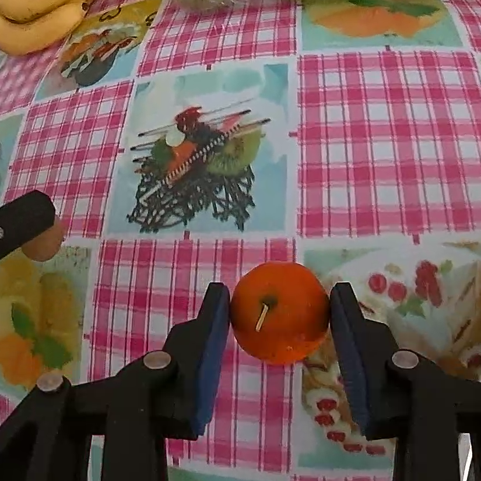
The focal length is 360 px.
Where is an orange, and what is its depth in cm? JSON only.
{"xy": [282, 299], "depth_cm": 11.5}
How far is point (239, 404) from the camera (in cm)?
16.1
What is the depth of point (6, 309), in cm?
20.5
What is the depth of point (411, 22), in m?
0.227
